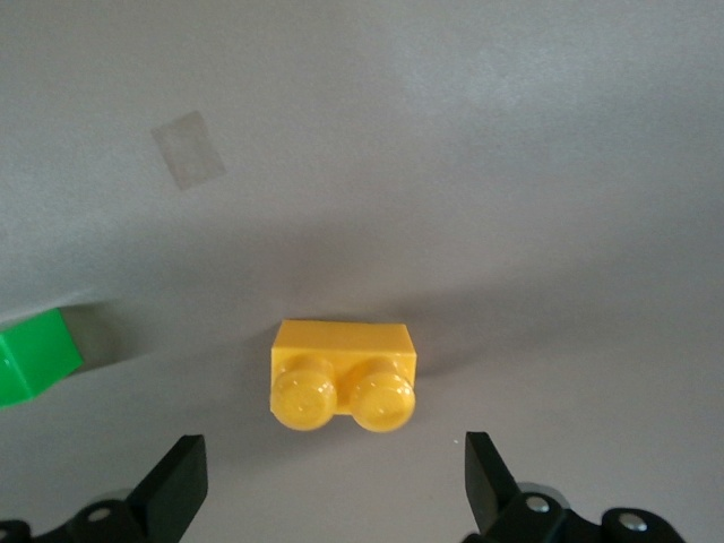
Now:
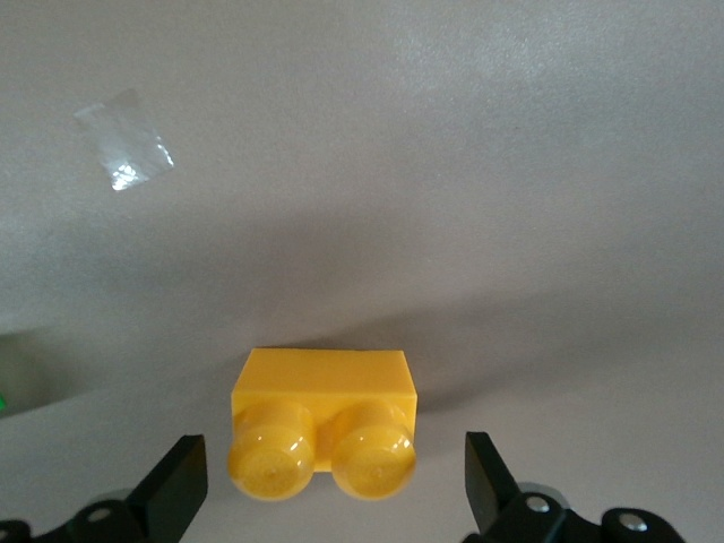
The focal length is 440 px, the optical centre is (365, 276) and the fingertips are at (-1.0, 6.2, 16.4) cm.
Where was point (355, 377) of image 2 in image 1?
[367, 341]
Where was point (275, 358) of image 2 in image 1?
[302, 326]
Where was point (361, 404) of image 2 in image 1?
[372, 359]
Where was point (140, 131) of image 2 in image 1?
[201, 144]
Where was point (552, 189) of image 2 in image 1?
[527, 195]
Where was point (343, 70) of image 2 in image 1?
[362, 99]
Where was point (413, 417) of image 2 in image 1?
[413, 371]
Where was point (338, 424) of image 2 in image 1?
[353, 374]
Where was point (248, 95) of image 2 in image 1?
[286, 117]
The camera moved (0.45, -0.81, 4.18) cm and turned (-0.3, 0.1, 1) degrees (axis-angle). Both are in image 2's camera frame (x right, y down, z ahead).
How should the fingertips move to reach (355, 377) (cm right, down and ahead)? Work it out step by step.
In image 1: (367, 341)
Lens distortion: small
Corrected for the turn = (367, 341) rotated by (0.3, -0.1, -1) degrees = (367, 339)
Shift in y = 339 − 377 = -38 px
Pixels from centre = 339 − 276 = 63 px
Depth = (focal length × move down − pixels from centre × move ahead) / shift = (440 × (-0.81) − 63 × 4.18) / (-38) = (-356.4 − 263.34) / (-38) = -619.74 / (-38) = 16.3 cm
Right of the camera = (x − centre x) × depth / focal length = (355 − 365) × 16.3 / 440 = -0.4 cm
Down from the camera = (y − centre y) × depth / focal length = (377 − 276) × 16.3 / 440 = 3.7 cm
Offset = (right, down, depth) − fingertips = (-0.4, 3.7, 16.3) − (-1.0, 6.2, 16.4) = (0.6, -2.5, -0.1) cm
Between the fingers? no
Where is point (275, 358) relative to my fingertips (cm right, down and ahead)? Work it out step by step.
In image 1: (302, 326)
Lens distortion: small
Corrected for the turn = (302, 326) rotated by (0.3, -0.1, -1) degrees = (302, 325)
Shift in y = 325 − 358 = -33 px
Pixels from centre = 325 − 276 = 49 px
Depth = (focal length × move down − pixels from centre × move ahead) / shift = (440 × (-0.81) − 49 × 4.18) / (-33) = (-356.4 − 204.82) / (-33) = -561.22 / (-33) = 17.0 cm
Right of the camera = (x − centre x) × depth / focal length = (275 − 365) × 17.0 / 440 = -3.5 cm
Down from the camera = (y − centre y) × depth / focal length = (358 − 276) × 17.0 / 440 = 3.2 cm
Offset = (right, down, depth) − fingertips = (-3.5, 3.2, 17.0) − (-1.0, 6.2, 16.4) = (-2.5, -3.0, 0.6) cm
Between the fingers? no
